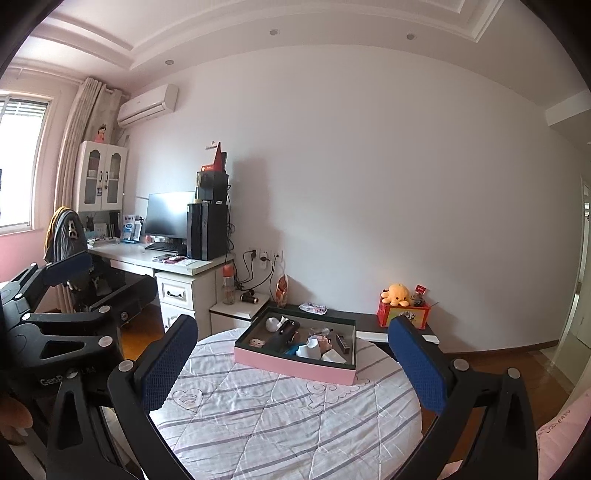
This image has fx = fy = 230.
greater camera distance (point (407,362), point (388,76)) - Point (388,76)
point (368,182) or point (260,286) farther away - Point (260,286)
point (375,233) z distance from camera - 1.5 m
